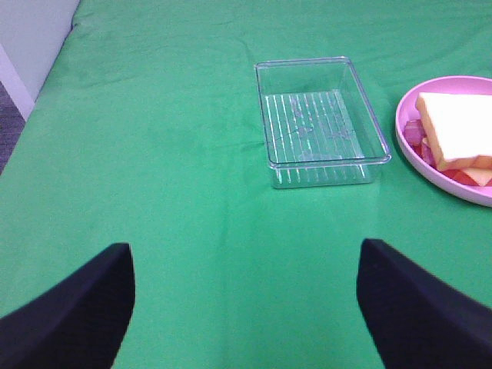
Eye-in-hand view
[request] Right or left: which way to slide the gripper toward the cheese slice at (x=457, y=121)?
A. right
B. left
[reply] A
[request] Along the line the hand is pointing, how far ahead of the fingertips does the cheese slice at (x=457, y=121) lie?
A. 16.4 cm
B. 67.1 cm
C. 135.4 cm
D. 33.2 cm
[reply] D
